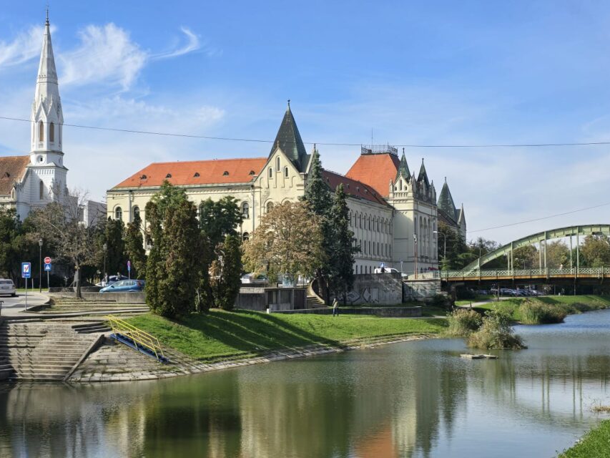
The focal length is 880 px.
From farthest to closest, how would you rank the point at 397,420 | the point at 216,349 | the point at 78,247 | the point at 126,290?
the point at 78,247 > the point at 126,290 > the point at 216,349 > the point at 397,420

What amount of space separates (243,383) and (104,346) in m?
7.47

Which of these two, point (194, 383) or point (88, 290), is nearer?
point (194, 383)

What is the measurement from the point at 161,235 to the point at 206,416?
2129 cm

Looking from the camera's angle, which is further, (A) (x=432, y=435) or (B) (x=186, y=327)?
(B) (x=186, y=327)

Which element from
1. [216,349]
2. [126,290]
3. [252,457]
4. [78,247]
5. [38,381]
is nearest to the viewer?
[252,457]

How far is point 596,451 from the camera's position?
20.9 m

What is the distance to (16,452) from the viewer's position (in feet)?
82.7

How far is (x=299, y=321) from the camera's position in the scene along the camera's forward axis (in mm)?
64005

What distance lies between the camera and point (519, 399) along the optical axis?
3633cm

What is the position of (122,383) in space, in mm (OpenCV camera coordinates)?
(-8322, 7036, 39910)

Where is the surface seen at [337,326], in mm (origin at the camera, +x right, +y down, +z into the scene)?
(2468, 7356, 66532)

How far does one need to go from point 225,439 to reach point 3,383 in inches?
649

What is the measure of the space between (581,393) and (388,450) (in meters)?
15.1

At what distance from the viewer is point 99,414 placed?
31411 millimetres

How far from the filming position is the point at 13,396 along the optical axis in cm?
3579

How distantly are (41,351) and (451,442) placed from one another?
2267 centimetres

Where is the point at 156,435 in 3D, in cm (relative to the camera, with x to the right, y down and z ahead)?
(-470, 655, 2781)

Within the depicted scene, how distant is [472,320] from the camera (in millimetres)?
73442

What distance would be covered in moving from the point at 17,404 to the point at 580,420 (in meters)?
20.8

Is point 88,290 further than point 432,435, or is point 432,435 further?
point 88,290

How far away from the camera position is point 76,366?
40.8 m

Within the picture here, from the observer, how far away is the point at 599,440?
2219cm
